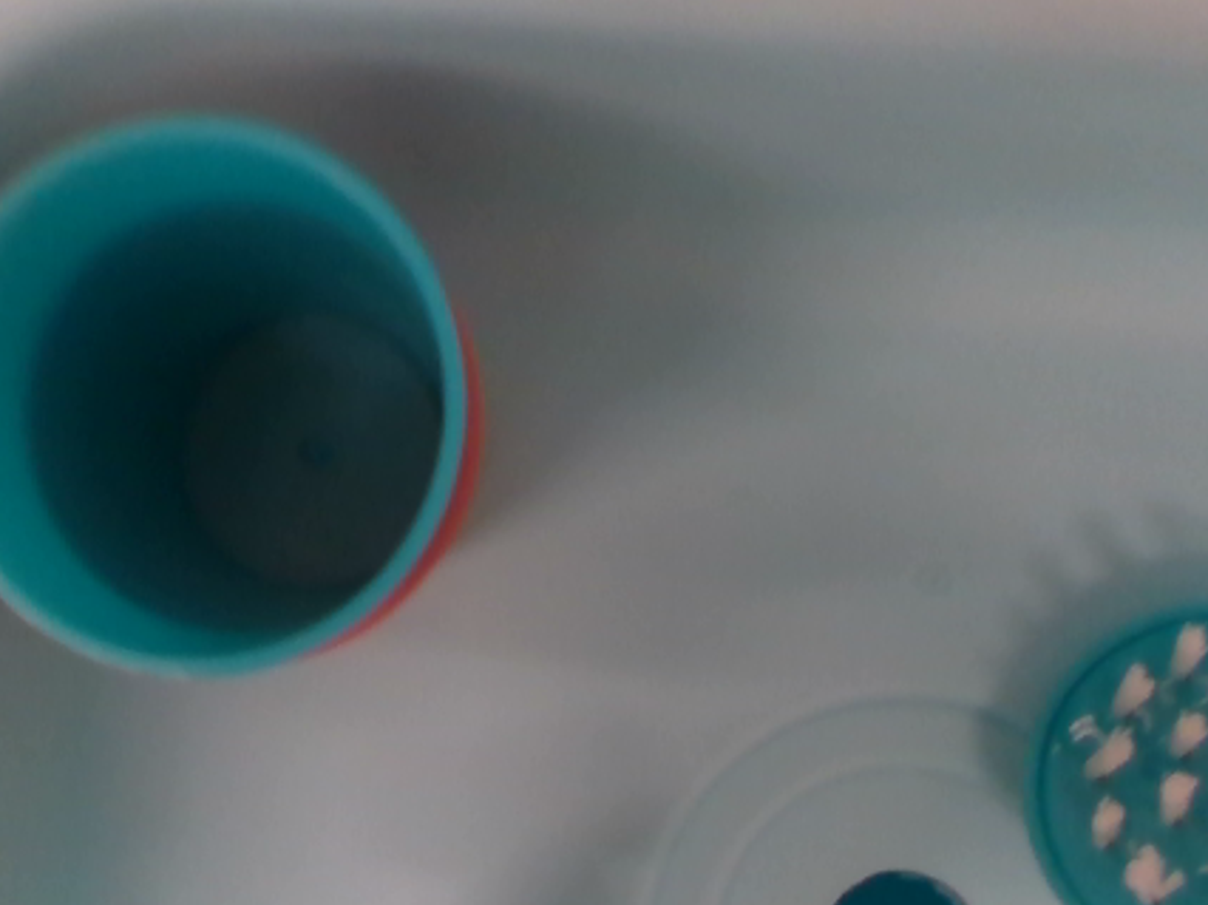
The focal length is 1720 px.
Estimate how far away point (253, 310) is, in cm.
17.6
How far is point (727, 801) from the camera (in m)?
0.199
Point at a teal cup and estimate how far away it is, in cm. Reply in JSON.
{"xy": [197, 381], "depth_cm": 18.1}
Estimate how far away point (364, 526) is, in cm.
18.8
